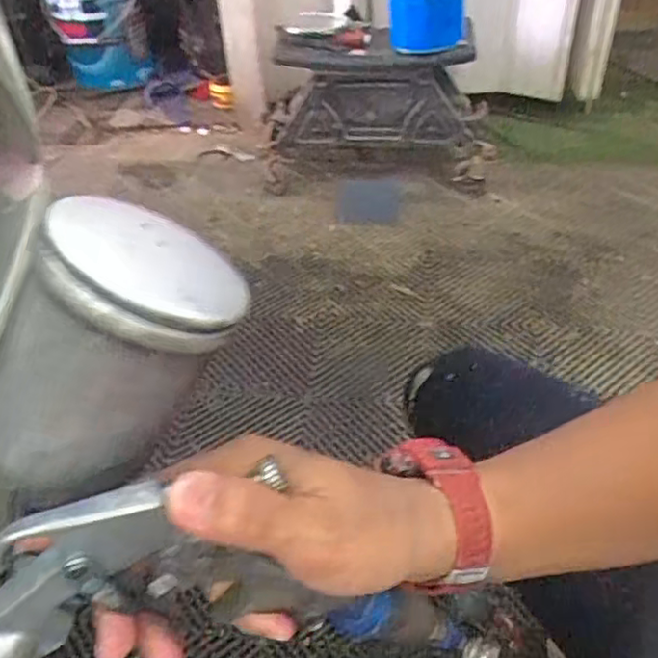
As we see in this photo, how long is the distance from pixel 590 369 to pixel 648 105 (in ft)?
4.203

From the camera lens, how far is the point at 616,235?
4.665 ft

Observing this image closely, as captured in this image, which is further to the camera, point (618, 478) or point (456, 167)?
point (456, 167)

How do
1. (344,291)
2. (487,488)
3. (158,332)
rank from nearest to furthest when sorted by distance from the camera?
(158,332) < (487,488) < (344,291)

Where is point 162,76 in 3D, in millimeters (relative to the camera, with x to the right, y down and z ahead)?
(-544, -824, 2134)

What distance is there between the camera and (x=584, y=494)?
35.1 cm

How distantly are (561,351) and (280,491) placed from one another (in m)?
1.083

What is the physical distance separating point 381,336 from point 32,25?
5.296ft

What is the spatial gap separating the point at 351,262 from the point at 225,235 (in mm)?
340

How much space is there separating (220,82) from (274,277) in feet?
2.933

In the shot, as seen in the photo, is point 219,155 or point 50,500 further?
point 219,155

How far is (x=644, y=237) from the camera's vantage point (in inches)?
55.25

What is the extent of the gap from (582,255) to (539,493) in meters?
1.148

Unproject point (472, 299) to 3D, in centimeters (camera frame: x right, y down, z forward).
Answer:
(28.9, -6.0, 131.6)

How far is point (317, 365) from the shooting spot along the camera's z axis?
1186 millimetres

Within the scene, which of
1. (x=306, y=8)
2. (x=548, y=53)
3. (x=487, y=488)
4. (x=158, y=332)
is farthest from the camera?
(x=548, y=53)

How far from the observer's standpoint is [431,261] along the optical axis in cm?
139.6

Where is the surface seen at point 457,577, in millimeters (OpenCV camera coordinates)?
(61, 119, 313)

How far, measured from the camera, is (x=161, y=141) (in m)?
1.992

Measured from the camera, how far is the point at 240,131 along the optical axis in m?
1.928

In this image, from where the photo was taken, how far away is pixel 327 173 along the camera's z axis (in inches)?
64.04

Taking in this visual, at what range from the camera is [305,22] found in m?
1.524
